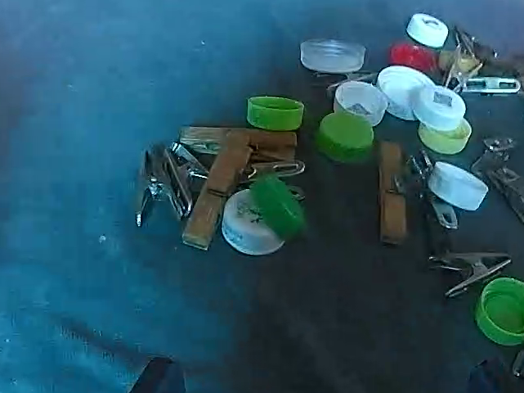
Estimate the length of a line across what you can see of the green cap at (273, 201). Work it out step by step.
Real span ≈ 3.1 cm
Endpoints: (256, 177), (298, 234)
Span in pixels = sqrt((298 - 256)^2 + (234 - 177)^2) = 71 px
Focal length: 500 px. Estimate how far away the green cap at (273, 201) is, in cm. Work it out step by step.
Depth = focal length * real span / span in pixels = 500 * 3.1 / 71 = 21.8 cm
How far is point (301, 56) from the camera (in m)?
0.297
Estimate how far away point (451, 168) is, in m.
0.250
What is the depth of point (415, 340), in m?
0.202
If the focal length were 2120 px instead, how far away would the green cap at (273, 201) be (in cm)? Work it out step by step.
Depth = focal length * real span / span in pixels = 2120 * 3.1 / 71 = 92.6 cm
